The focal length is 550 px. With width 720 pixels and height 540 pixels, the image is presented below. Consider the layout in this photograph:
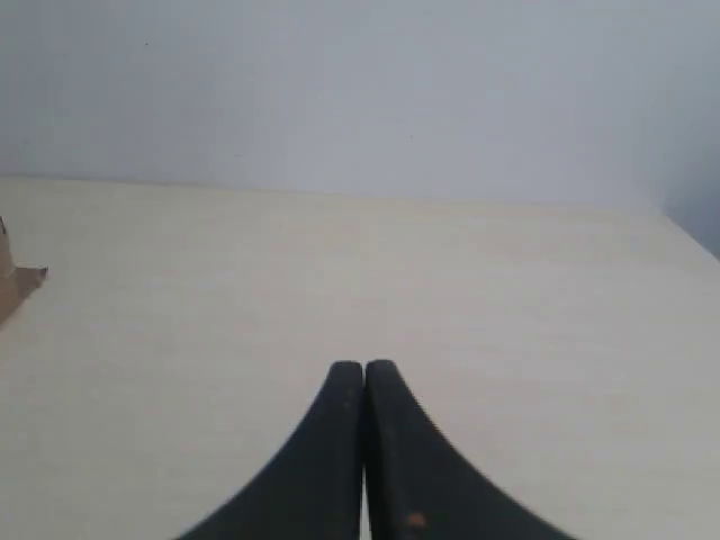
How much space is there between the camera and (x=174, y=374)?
0.400 m

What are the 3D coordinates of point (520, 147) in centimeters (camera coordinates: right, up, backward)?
(19.9, 12.5, -68.5)

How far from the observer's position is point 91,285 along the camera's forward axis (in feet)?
1.600

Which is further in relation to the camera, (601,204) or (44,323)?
(601,204)

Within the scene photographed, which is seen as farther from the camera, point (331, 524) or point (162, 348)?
point (162, 348)

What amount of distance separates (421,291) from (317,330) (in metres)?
0.115

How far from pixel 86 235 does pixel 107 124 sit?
162 mm

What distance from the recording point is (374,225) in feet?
2.081

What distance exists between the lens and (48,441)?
34.1 cm

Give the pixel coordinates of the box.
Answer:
(14,282)

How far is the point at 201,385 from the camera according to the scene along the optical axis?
39.3cm

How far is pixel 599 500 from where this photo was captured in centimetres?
33.6

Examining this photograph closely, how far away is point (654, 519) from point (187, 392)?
0.303 meters

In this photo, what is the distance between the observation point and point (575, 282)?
556 millimetres

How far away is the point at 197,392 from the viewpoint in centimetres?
38.7

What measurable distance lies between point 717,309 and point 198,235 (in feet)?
1.693

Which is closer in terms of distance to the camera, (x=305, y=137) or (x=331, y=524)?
(x=331, y=524)

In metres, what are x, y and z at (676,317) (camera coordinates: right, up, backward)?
(0.293, -0.063, -0.516)
